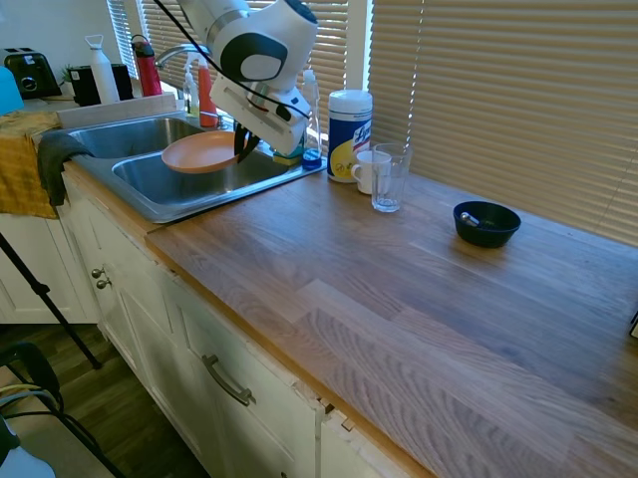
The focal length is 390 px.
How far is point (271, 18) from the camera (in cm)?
58.6
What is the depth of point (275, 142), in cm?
77.2
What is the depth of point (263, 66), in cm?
60.6
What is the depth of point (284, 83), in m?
0.683
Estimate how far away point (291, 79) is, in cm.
68.6
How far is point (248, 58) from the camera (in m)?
0.581
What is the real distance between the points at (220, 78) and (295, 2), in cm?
21.4
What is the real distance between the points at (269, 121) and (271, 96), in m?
0.067
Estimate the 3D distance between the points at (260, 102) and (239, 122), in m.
0.101
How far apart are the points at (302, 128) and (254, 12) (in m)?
0.221
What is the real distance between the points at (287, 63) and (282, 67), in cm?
2.4
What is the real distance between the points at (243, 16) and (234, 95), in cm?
19.1
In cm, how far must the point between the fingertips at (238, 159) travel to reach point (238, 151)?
3.0
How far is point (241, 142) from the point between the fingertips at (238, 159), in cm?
5.4
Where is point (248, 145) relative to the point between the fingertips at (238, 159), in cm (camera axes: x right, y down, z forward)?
3.1, -1.9, -4.8
